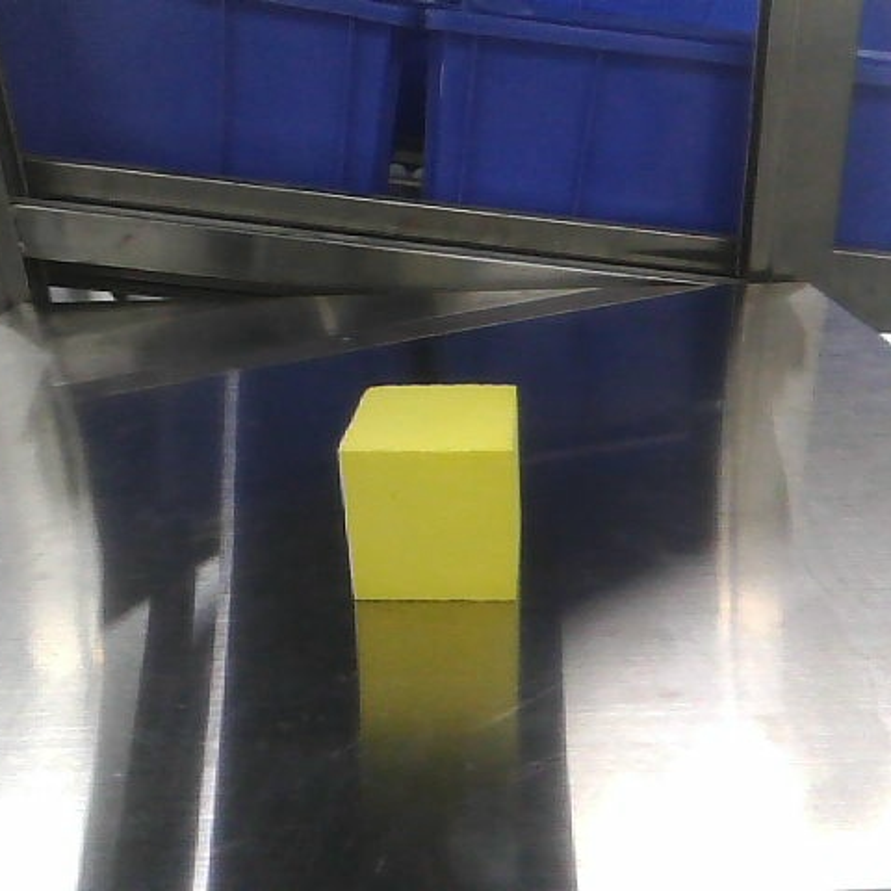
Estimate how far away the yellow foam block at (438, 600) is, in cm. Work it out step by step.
Endpoints: (355, 600), (520, 600)
True size ≈ 5.9 cm
Apparent size = 520 - 355 = 165 px
Focal length ≈ 910 px
Depth = focal length · true size / apparent size = 910 · 5.9 / 165 = 32.5 cm
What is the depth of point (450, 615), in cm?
32.9
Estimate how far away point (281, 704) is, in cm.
28.3
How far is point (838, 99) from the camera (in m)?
0.686
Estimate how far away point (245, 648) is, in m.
0.310
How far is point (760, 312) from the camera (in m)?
0.748
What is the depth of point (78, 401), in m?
0.786
